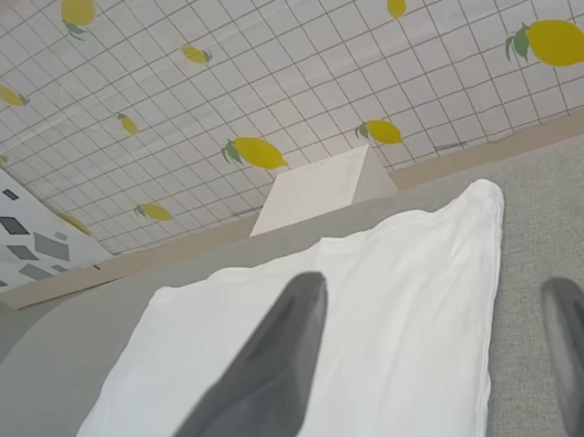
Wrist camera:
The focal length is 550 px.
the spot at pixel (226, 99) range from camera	1049 mm.
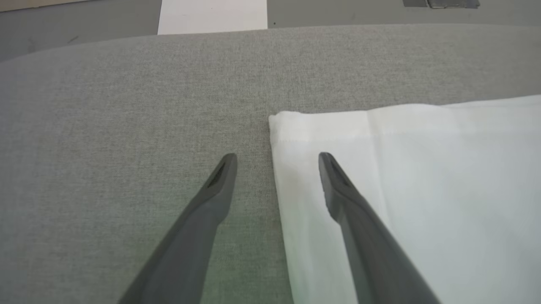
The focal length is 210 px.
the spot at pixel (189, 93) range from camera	141 mm.
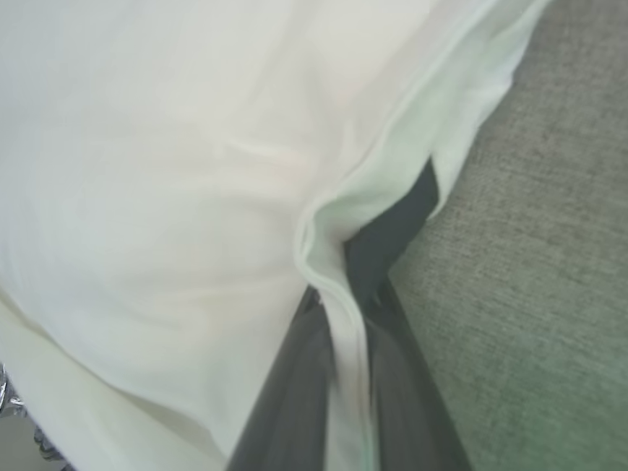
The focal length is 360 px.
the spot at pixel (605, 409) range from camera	74 mm.
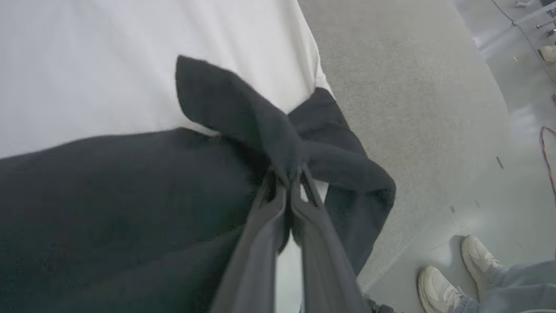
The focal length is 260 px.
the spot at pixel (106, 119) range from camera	139 mm.
